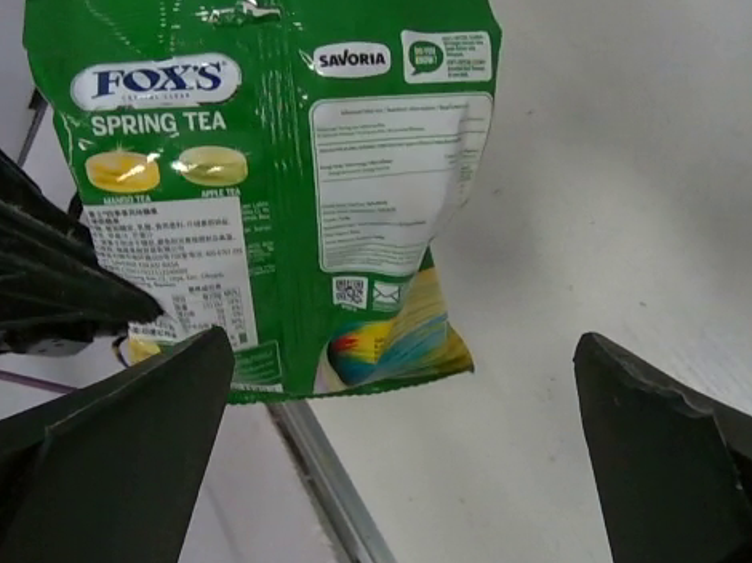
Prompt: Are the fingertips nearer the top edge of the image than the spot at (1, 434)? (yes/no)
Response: yes

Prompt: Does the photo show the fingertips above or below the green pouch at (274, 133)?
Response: below

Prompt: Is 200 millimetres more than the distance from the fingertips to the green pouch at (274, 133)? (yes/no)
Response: yes

